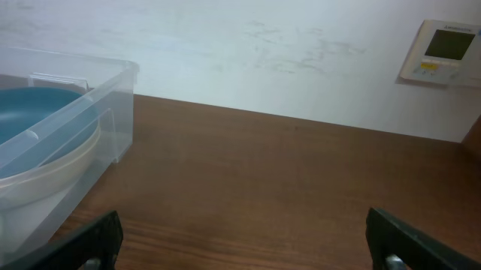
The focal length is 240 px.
Q1. Question for the scene: gripper goes 12 inches ahead in its facing direction — is the container @ [52, 166] still beyond it?
(1) Yes
(2) No
A1. 2

Q2. How far forward, along the gripper's axis, is the blue bowl @ [28, 103] from the tips of the jaws?
(1) 11.1 inches
(2) 21.2 inches
A2. 1

Q3. What's the left-right separation from the fingertips to the container @ [52, 166]?
(1) right: 7.5 inches
(2) left: 7.5 inches
A3. 2

Q4. Q: lateral offset of the blue bowl @ [28, 103] from the end effector's fingertips.
(1) left: 12.8 inches
(2) right: 12.8 inches
A4. 1

